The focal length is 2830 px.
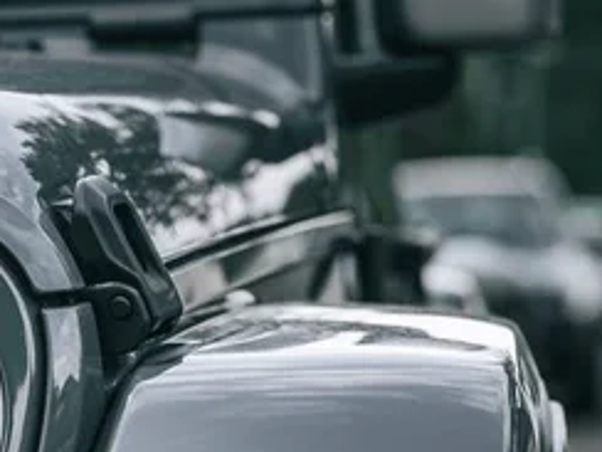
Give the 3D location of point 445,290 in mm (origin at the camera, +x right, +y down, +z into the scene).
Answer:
(284, 127, 5609)

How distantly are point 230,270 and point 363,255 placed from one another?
3.42ft

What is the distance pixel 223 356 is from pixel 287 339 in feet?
0.32

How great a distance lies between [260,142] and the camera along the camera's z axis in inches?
125

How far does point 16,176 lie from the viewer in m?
2.19

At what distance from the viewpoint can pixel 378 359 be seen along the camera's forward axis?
2.22 metres

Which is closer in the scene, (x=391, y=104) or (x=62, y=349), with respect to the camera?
(x=62, y=349)

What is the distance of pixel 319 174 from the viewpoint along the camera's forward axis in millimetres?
3512

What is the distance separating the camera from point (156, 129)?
2.76 m

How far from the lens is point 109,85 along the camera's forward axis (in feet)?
9.32

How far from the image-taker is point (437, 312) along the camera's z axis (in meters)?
2.57

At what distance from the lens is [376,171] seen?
4.90 metres

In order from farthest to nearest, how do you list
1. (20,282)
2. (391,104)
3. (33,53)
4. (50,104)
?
(391,104), (33,53), (50,104), (20,282)

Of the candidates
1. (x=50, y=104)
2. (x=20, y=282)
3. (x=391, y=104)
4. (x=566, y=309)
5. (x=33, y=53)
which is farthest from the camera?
(x=566, y=309)

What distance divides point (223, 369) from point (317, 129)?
4.36 ft

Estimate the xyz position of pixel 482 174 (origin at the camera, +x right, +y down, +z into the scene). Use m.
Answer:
(1.39, -0.40, 21.81)

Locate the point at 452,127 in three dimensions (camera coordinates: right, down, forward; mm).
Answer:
(1942, -1264, 36471)

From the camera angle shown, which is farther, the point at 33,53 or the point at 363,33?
the point at 363,33

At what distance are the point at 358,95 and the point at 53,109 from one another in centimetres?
138

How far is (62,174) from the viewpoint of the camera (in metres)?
2.31

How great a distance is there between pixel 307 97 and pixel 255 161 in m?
0.43

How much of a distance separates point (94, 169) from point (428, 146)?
3281 cm

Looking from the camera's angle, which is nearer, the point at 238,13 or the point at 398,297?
the point at 238,13
